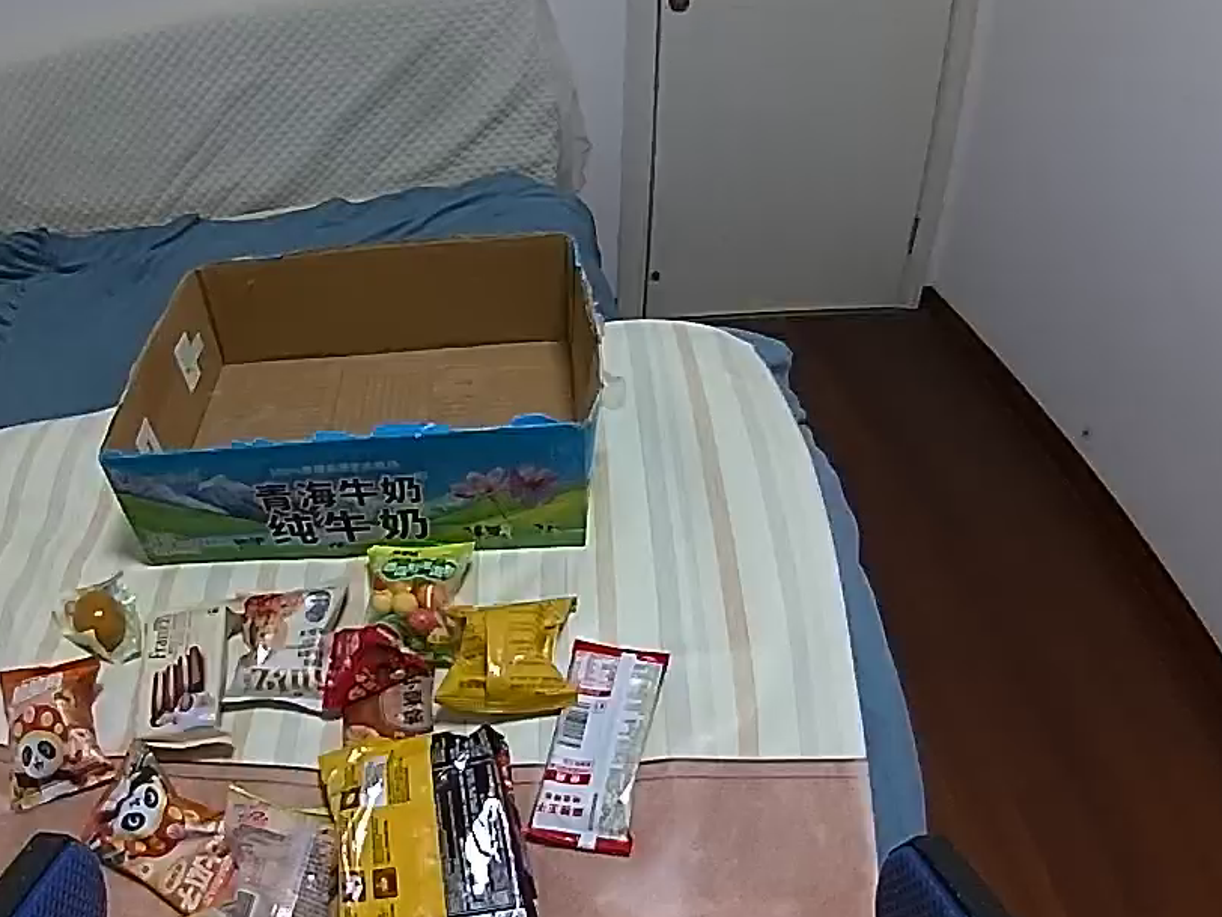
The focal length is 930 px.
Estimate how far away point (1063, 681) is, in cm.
150.1
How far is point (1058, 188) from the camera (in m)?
1.664
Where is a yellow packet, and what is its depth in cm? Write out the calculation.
Location: (500, 669)
Opposite edges: (506, 604), (506, 717)
Size in the image = 717 - 604 = 113 px
Physical size ≈ 6.9 cm
Depth = focal length · physical size / size in the image = 930 · 6.9 / 113 = 56.8 cm
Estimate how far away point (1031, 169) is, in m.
1.737
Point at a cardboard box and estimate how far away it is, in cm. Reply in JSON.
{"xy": [316, 404], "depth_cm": 78.8}
